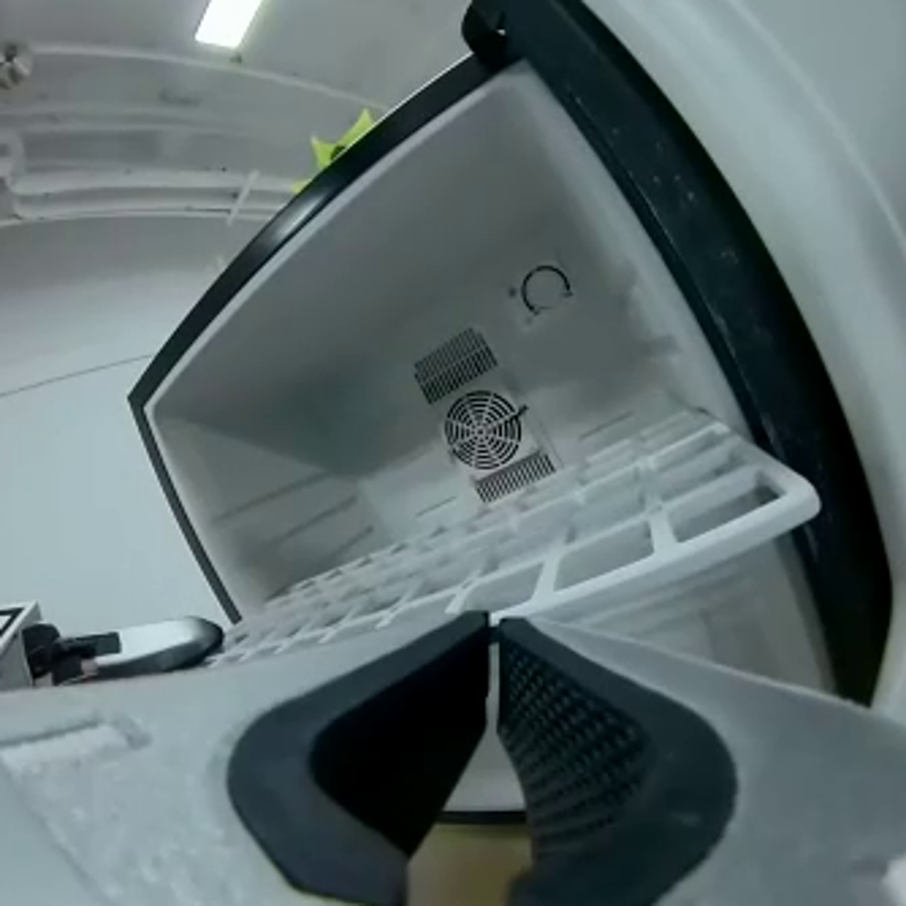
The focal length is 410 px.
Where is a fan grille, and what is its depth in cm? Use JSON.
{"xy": [484, 424], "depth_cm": 41.2}
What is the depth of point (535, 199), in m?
0.28
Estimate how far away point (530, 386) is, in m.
0.40
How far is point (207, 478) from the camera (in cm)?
29.8
